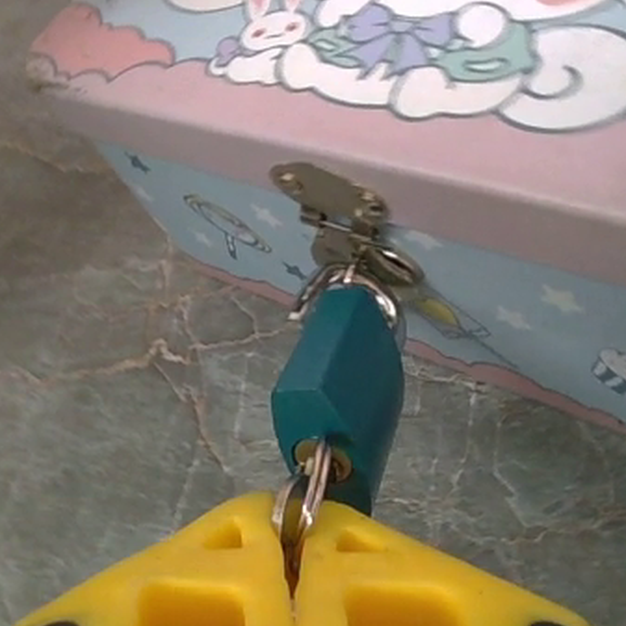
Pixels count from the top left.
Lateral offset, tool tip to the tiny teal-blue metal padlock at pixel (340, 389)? It comes to 0.2 in right.
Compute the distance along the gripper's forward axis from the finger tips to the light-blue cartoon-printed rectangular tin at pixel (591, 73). 1.3 in in the pointing direction.
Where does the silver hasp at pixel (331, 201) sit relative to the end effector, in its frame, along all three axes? The move is 0.2 in right, 1.2 in up and 1.7 in forward.
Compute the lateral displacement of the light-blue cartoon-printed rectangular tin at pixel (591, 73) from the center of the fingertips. Estimate: 1.5 in right.
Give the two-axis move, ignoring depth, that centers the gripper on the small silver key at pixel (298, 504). Approximately 0.0 in left and 0.3 in up.
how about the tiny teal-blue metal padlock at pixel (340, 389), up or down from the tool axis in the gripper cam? Up from the camera's view.
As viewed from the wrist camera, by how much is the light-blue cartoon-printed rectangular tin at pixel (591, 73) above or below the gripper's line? Just 2.1 in up.
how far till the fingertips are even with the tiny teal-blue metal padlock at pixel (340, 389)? Roughly 0.6 in.
